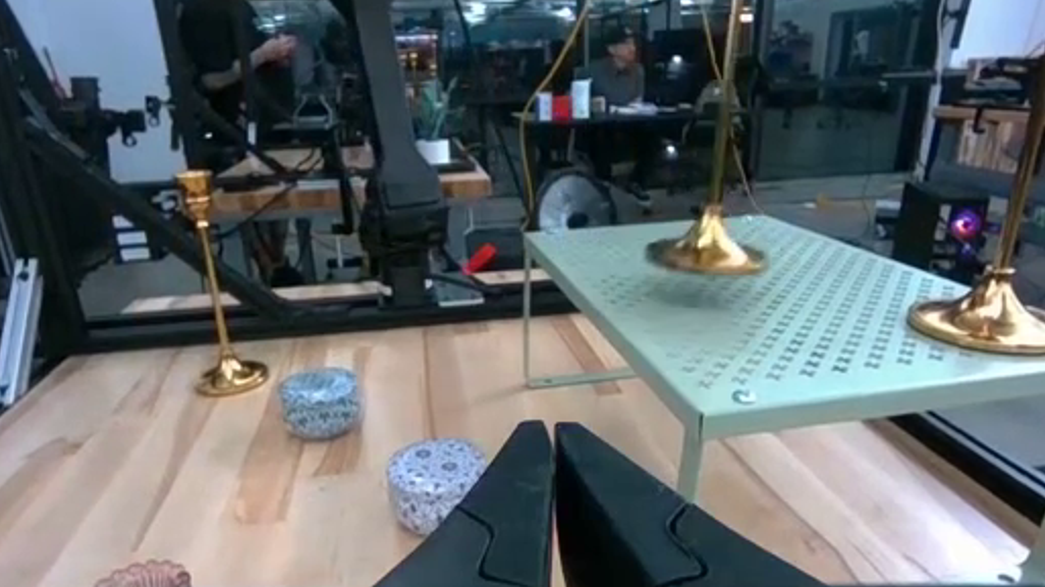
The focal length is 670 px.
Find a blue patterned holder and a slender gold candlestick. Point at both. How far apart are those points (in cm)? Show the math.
Blue patterned holder: at (320, 392), depth ≈ 51.1 cm
Slender gold candlestick: at (233, 378), depth ≈ 62.0 cm
Difference across the image ≈ 11.2 cm
Depth difference = 62.0 - 51.1 = 10.9 cm
Straight-line distance = √(difference across the image² + depth difference²) = √(11.2² + 10.9²) = 15.6 cm
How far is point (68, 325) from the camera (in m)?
0.687
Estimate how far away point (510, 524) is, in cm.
7.1
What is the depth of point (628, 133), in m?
4.464
